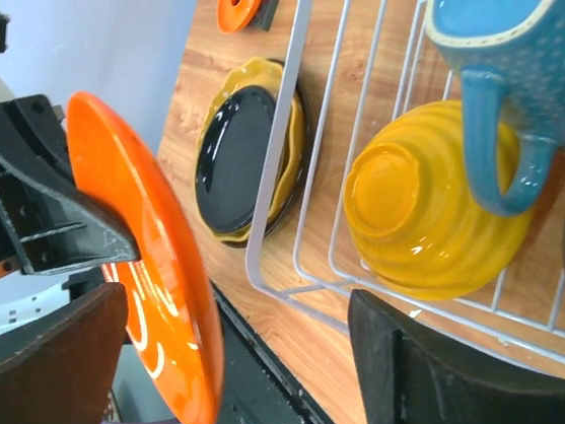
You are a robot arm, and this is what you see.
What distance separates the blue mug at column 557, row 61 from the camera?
14.7 cm.
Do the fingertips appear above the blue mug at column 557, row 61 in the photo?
No.
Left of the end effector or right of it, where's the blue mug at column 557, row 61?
Right.
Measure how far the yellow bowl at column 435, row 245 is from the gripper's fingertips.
13.6 cm.
